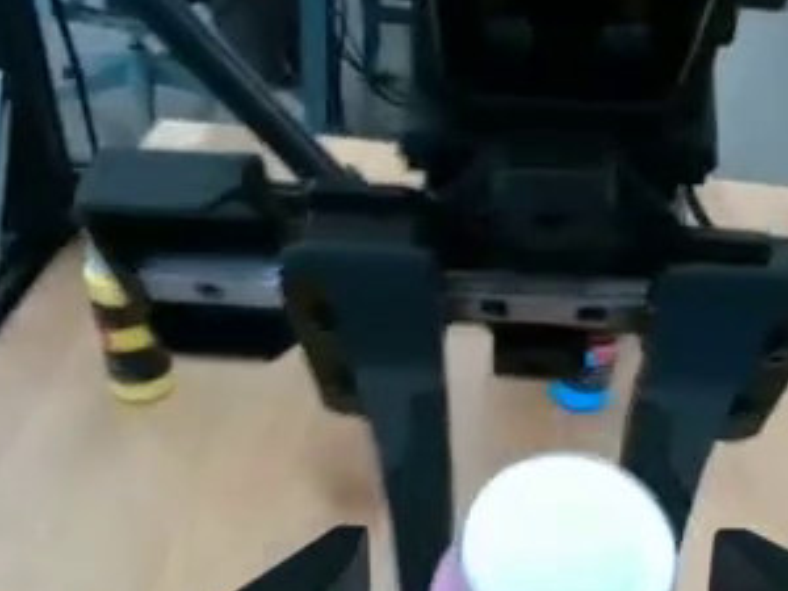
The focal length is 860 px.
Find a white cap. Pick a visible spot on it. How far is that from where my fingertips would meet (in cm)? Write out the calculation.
Where the fingertips would meet: at (552, 564), depth ≈ 10.9 cm
White cap: at (568, 542), depth ≈ 10.5 cm
Ahead = object depth − fingertip depth = 10.5 − 10.9 = -0.4 cm
Right of the fingertips ≈ 0.2 cm
Down from the fingertips ≈ -0.3 cm
Total distance = √(ahead² + right² + down²) = √((-0.4)² + 0.2² + (-0.3)²) = 0.5 cm
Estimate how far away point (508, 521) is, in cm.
10.7
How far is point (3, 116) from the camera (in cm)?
48.9
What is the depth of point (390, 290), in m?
0.152
